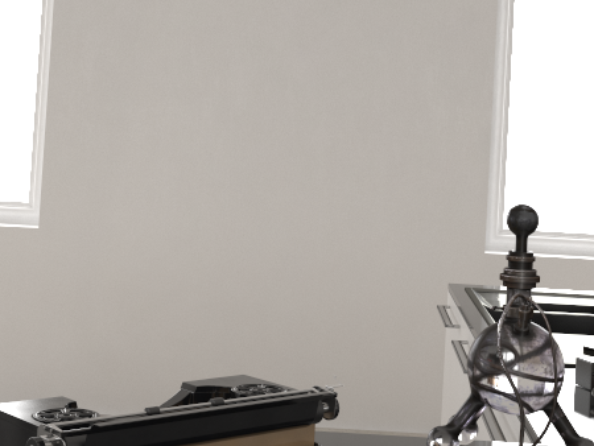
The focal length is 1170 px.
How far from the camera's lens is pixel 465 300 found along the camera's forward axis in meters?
3.02

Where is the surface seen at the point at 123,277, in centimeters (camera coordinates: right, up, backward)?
(-79, -24, -545)

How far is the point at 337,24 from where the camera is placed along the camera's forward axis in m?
5.32

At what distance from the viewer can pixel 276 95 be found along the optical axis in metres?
5.36

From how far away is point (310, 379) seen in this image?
5.43 metres

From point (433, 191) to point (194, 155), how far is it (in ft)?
3.65

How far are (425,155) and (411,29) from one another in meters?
0.58

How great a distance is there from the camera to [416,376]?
212 inches

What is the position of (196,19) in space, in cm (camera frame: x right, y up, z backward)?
(-47, 94, -536)

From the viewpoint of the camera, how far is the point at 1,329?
551 centimetres

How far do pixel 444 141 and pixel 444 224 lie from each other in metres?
0.38

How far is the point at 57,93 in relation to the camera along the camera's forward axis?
5.43m

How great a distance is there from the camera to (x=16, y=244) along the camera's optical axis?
5.48m

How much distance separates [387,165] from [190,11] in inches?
45.5

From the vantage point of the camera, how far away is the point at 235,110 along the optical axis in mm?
5377

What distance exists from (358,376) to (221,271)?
790 mm

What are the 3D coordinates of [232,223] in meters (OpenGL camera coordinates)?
(-0.29, 0.00, -5.41)

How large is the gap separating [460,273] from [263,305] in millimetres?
911
